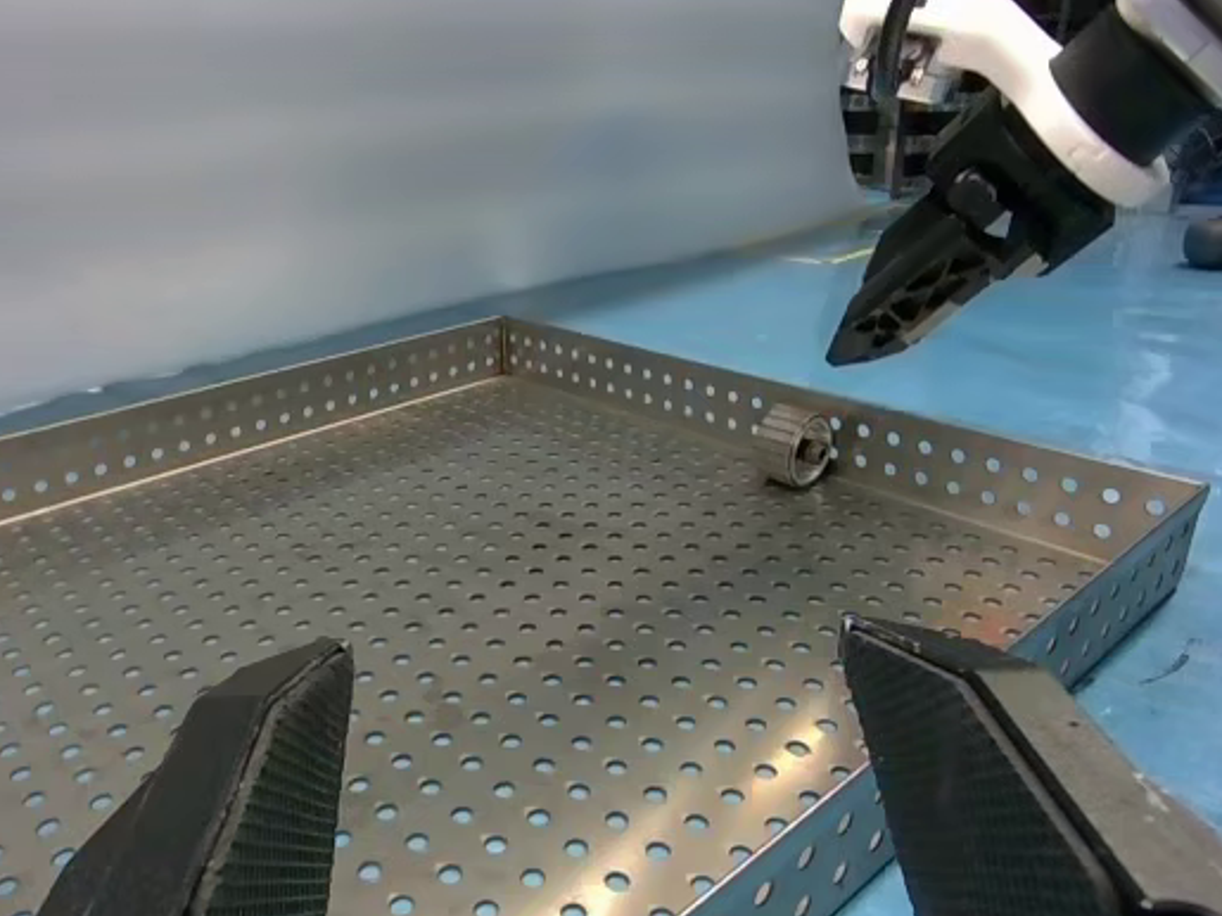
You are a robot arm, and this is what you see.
required jaw opening for the round roller	3.4 centimeters
foreground pick, the round roller vs the steel tray	the steel tray
